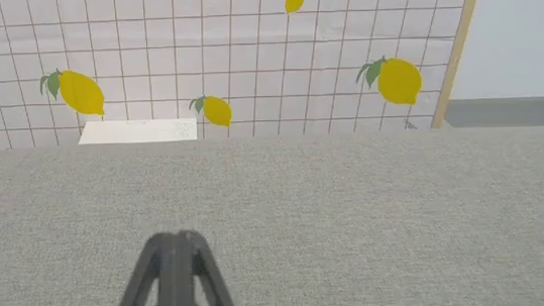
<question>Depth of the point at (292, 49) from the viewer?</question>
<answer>36.4 inches.</answer>
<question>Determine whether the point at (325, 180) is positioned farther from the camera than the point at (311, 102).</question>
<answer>No.</answer>
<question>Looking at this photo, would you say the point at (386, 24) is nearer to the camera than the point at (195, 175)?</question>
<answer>No.</answer>
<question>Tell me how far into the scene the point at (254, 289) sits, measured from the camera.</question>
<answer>11.0 inches.</answer>
